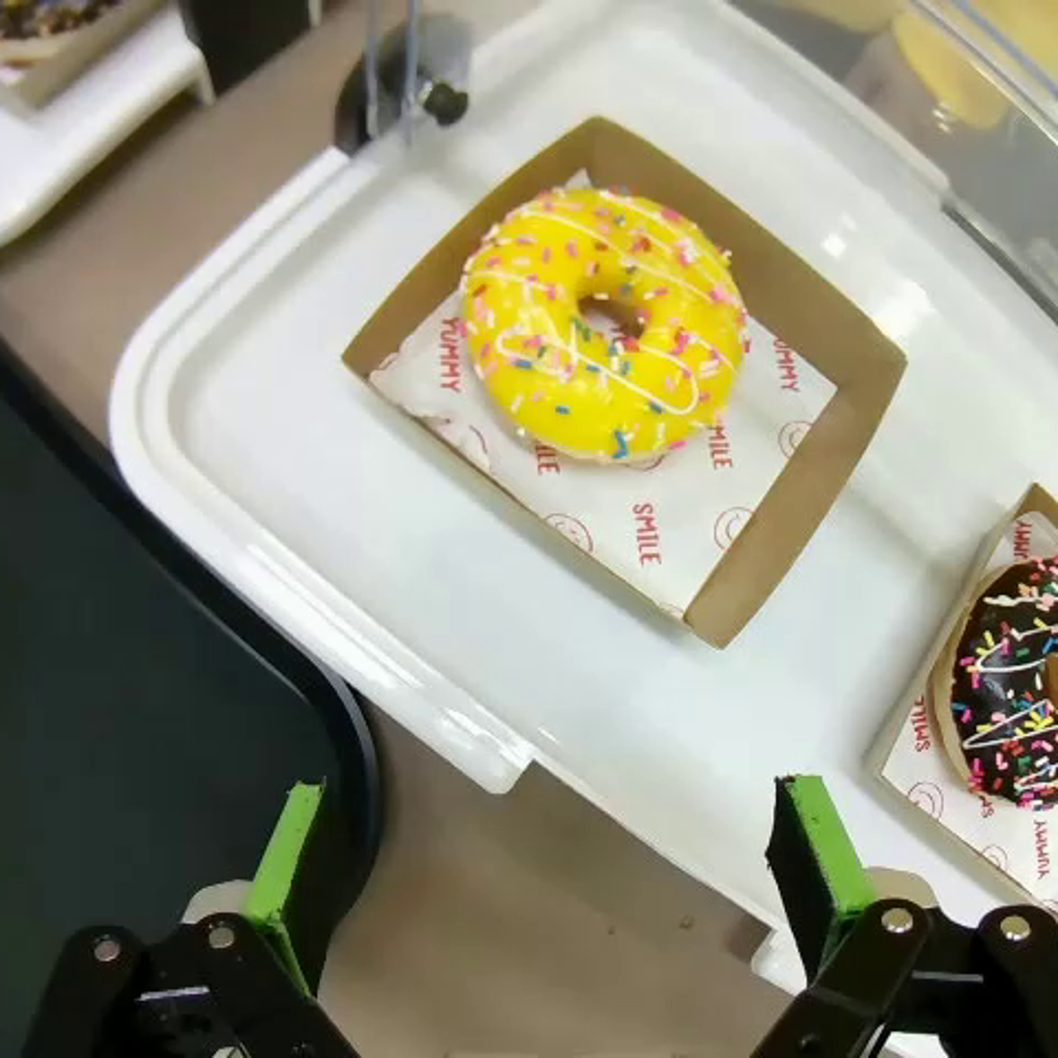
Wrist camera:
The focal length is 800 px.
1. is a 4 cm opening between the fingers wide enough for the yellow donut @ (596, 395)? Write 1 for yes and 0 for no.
0
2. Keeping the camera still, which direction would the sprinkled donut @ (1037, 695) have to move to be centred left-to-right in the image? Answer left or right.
Left
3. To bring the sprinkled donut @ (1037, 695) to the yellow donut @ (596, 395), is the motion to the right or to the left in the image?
Left
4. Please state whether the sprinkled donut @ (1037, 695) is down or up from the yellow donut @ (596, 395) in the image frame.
Down
